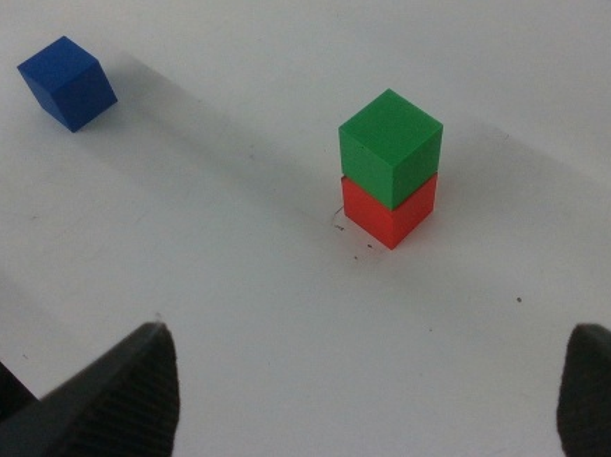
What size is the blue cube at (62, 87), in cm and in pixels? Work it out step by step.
True size: about 6.4 cm
Edges: (39, 103), (98, 64)
Size in the image = sqrt((98 - 39)^2 + (103 - 64)^2) = 71 px
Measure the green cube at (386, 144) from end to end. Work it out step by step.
True size: about 7.0 cm
Edges: (352, 118), (429, 177)
Size in the image = sqrt((429 - 352)^2 + (177 - 118)^2) = 97 px
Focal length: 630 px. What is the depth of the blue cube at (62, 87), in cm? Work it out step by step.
Depth = focal length * true size / size in the image = 630 * 6.4 / 71 = 56.8 cm
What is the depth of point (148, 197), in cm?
52.4
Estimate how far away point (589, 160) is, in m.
0.53
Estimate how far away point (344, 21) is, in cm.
64.6
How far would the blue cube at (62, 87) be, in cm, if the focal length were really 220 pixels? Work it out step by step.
Depth = focal length * true size / size in the image = 220 * 6.4 / 71 = 19.8 cm
